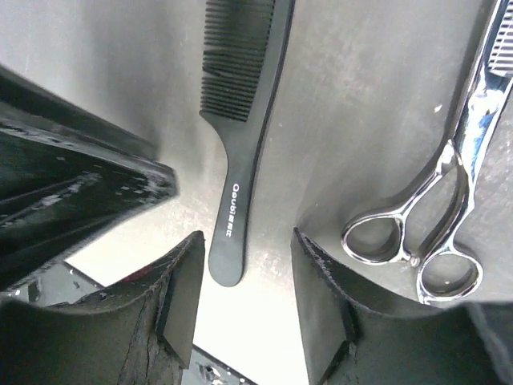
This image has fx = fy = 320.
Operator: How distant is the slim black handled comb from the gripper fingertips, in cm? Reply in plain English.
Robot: Right now, the slim black handled comb is 8.9cm from the gripper tips.
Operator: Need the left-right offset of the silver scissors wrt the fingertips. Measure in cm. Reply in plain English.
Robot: The TCP must translate sideways to align with the silver scissors, by 7.6cm to the right.
